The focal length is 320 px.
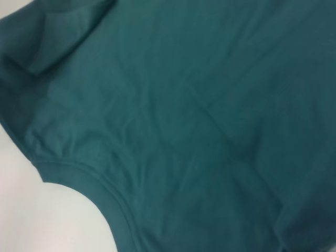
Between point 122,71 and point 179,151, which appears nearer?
point 179,151

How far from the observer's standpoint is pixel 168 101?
11.47 inches

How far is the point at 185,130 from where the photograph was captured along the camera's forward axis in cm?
27.1

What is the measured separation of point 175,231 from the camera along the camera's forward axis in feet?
0.82

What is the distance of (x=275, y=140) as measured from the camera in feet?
0.73

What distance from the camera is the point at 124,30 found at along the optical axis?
358mm

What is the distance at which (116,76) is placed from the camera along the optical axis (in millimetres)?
345

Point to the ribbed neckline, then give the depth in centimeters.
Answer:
[100,189], 31.3 centimeters

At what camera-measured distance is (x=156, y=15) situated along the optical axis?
33.3 centimetres

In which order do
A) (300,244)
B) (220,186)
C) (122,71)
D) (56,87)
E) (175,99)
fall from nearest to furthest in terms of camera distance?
(300,244) < (220,186) < (175,99) < (122,71) < (56,87)

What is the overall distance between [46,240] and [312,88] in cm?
29.9

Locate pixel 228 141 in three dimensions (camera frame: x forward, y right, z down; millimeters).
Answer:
(244, 44, 11)

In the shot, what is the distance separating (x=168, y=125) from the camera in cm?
28.4

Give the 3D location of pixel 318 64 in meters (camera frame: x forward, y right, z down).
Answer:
(0.220, 0.101, -0.043)

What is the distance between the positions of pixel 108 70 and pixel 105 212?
154 mm

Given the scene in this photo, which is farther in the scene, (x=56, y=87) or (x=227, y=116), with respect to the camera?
(x=56, y=87)

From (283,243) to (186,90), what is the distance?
145 mm

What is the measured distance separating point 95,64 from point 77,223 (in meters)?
0.18
